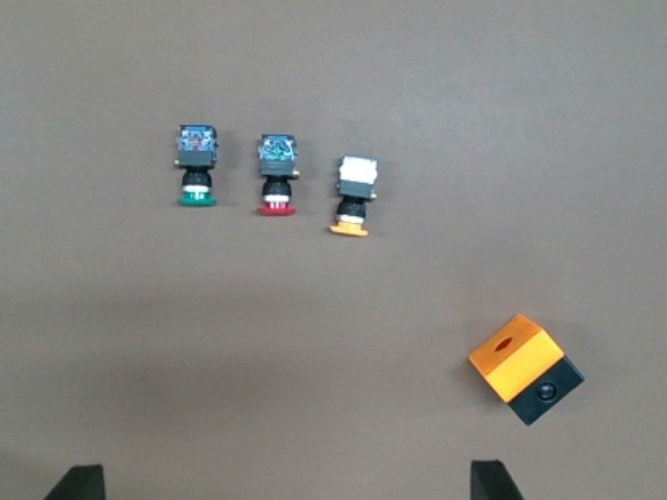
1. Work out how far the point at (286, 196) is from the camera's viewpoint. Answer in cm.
Roughly 61.7 centimeters from the viewpoint.
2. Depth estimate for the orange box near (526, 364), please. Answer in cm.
About 58.1 centimeters from the camera.
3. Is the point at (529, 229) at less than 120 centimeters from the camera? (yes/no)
Yes.
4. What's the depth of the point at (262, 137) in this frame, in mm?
Maybe 613 millimeters.
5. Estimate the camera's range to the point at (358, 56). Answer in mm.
629 millimeters, roughly.
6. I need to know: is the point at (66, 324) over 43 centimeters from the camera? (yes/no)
Yes.
